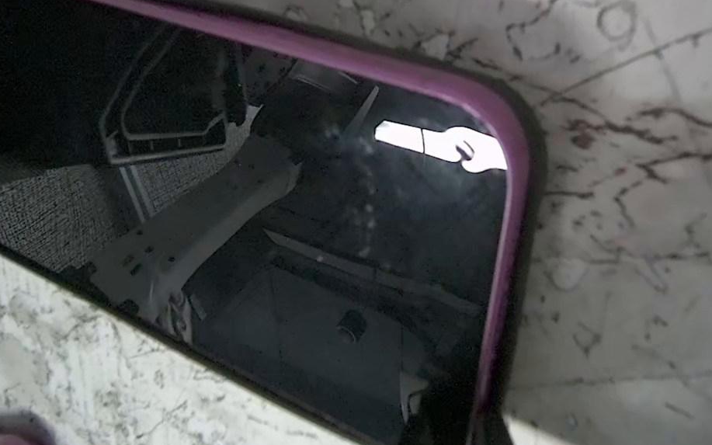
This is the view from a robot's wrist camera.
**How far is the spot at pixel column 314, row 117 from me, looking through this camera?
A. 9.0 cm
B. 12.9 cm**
A. 9.0 cm

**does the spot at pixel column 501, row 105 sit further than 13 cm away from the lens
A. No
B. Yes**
A. No

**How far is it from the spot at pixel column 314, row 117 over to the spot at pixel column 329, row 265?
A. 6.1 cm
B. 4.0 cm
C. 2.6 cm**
C. 2.6 cm

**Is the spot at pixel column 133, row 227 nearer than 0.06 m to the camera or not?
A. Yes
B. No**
B. No

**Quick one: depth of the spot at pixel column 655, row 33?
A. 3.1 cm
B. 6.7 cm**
B. 6.7 cm

